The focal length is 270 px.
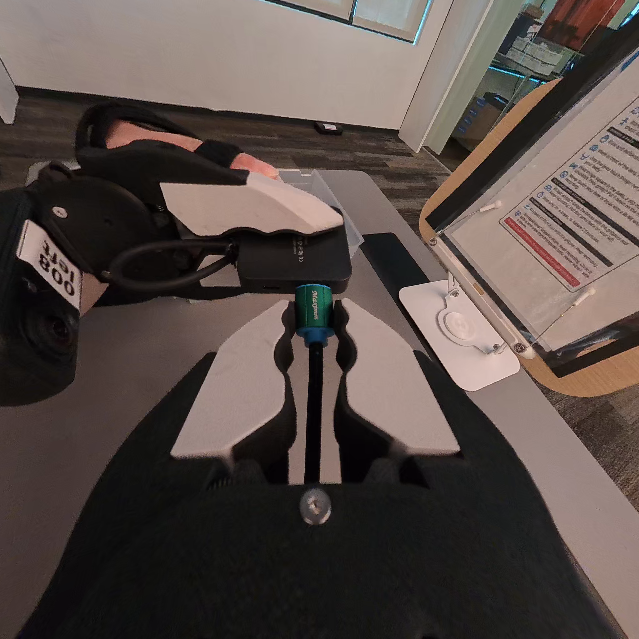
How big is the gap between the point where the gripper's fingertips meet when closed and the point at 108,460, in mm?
307

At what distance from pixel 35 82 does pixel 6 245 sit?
9.774 ft

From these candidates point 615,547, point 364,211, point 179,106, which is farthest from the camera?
point 179,106

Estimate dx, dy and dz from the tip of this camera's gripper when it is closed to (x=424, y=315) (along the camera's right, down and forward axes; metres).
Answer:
(0.203, 0.000, 0.370)

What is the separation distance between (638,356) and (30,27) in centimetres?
313.2

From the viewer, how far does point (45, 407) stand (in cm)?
29.9

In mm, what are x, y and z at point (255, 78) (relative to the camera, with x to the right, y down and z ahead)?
(-544, -2045, 2277)

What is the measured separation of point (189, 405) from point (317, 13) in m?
3.216

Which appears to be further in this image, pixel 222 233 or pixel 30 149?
pixel 30 149

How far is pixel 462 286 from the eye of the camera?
382 millimetres

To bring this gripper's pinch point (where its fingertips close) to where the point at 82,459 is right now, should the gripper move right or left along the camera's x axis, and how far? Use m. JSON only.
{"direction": "left", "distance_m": 0.247}

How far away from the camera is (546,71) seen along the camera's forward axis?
7.834 ft

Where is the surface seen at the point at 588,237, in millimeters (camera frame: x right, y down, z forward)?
(297, -91, 296)

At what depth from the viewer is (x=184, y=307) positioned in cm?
40.9

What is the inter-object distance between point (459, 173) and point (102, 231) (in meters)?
0.456

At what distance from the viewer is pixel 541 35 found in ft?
8.505

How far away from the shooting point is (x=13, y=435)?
0.913 feet

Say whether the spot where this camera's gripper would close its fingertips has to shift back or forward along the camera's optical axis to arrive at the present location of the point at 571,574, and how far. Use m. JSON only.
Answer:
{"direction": "back", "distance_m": 0.100}

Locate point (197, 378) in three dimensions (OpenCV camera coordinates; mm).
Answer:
(-38, 18, 83)

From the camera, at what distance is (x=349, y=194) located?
2.327 ft

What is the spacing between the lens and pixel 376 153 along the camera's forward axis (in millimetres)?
2758

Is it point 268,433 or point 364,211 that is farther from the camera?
point 364,211

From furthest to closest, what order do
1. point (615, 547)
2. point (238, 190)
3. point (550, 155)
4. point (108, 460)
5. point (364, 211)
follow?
1. point (364, 211)
2. point (615, 547)
3. point (550, 155)
4. point (108, 460)
5. point (238, 190)

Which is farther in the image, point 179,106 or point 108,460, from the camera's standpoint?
point 179,106

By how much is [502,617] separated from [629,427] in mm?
2209

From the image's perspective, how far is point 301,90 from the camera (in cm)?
247.9

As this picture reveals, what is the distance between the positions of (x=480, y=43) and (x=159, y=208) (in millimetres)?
3748
